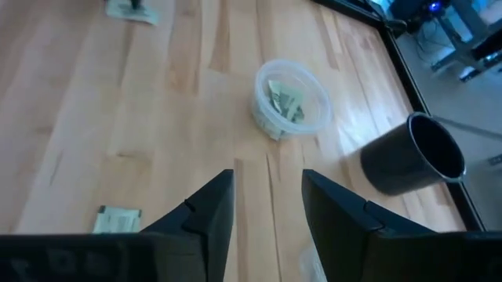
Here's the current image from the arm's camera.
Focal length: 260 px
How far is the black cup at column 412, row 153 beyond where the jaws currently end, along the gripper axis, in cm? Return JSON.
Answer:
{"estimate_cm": 19}
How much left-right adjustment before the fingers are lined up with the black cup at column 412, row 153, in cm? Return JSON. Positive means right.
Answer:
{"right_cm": 19}
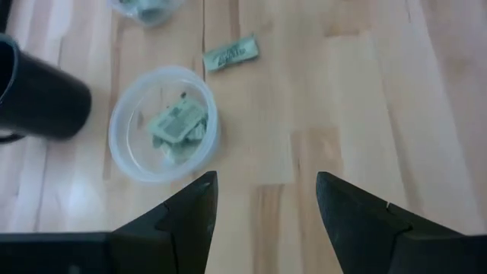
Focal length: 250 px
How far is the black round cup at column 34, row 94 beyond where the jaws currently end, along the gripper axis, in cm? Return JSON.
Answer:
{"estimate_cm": 15}
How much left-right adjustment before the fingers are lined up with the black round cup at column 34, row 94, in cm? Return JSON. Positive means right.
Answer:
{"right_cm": -23}
